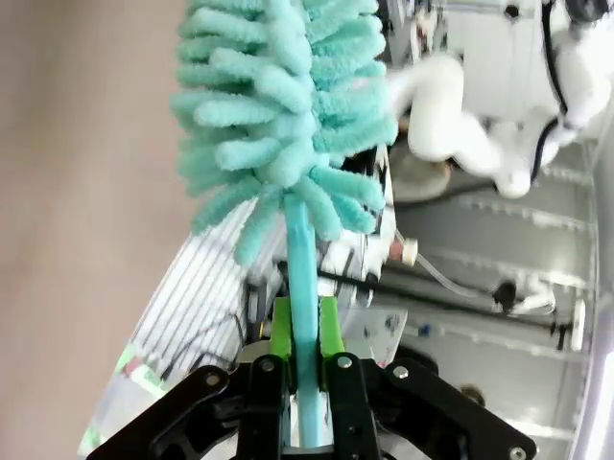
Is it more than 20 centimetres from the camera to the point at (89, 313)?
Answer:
yes
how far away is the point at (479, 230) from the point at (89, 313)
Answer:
approx. 307.2 centimetres
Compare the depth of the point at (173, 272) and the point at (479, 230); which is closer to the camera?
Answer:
the point at (173, 272)
